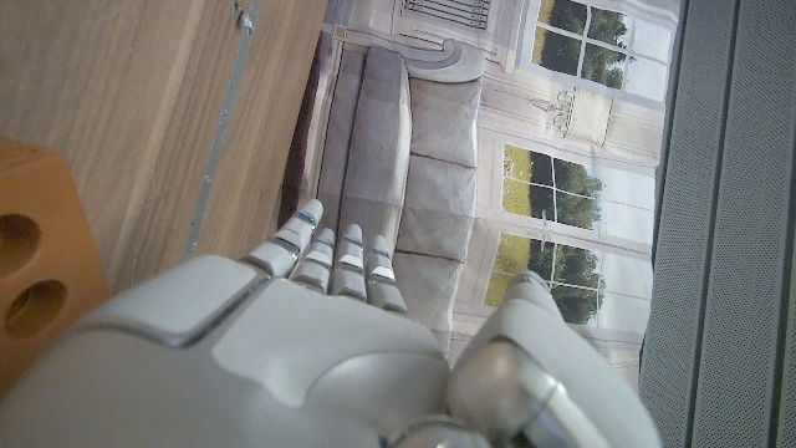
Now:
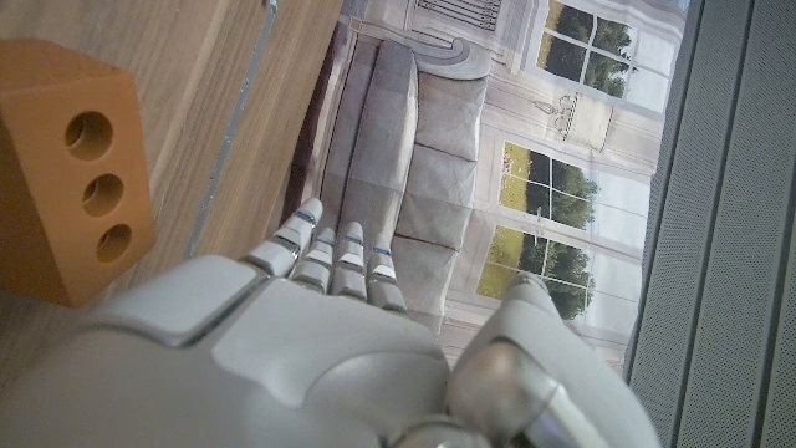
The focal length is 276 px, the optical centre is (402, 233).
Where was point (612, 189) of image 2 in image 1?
[617, 185]
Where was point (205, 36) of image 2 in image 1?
[170, 73]
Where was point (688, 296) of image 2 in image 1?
[694, 282]
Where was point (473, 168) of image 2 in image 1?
[473, 175]
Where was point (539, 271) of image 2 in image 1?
[548, 277]
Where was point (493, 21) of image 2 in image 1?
[483, 19]
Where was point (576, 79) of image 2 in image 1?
[573, 72]
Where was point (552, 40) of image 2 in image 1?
[546, 34]
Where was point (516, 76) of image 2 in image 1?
[511, 74]
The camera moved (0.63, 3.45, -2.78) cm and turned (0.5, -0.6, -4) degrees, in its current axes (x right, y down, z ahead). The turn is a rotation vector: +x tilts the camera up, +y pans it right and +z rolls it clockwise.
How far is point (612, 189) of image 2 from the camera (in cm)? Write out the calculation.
Same point in image 1: (617, 185)
Lens distortion: small
With the camera's turn undone = (617, 185) rotated by (-0.5, 0.6, 4) degrees = (624, 202)
Parallax in y = 202 − 189 = 13 px
Pixels from centre = 202 − 233 = -31 px
Depth = (focal length × move down − pixels from centre × move ahead) / parallax = (276 × 3.45 − (-31) × (-2.78)) / 13 = (952.2 − 86.18) / 13 = 866.02 / 13 = 66.6 cm
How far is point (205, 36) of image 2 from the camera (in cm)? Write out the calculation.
Same point in image 1: (170, 73)
Lens distortion: small, but non-square pixels can throw off triangulation
Depth ≈ 22.5 cm
